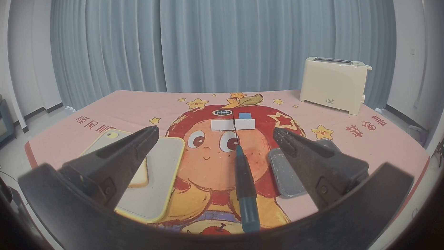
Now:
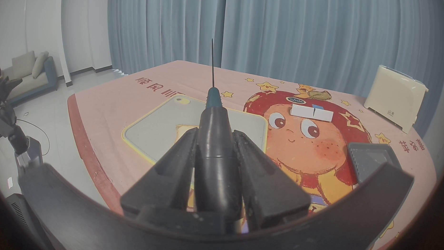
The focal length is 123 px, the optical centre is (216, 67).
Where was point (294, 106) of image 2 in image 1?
[213, 121]
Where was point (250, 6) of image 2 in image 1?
[184, 23]
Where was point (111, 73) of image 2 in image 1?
[62, 111]
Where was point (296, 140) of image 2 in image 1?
[211, 157]
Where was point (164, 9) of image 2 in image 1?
[104, 35]
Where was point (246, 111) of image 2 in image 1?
[168, 135]
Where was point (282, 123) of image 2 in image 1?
[201, 141]
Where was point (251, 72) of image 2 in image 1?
[196, 86]
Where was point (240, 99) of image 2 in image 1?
[165, 124]
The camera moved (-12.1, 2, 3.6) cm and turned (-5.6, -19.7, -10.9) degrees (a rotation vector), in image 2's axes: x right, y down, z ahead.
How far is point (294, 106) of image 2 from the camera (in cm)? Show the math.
Match in image 1: (213, 121)
Lens distortion: too large to triangulate
Estimated depth ≈ 26.9 cm
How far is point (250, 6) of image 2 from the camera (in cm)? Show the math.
Match in image 1: (184, 23)
Lens distortion: too large to triangulate
Estimated depth ≈ 89.5 cm
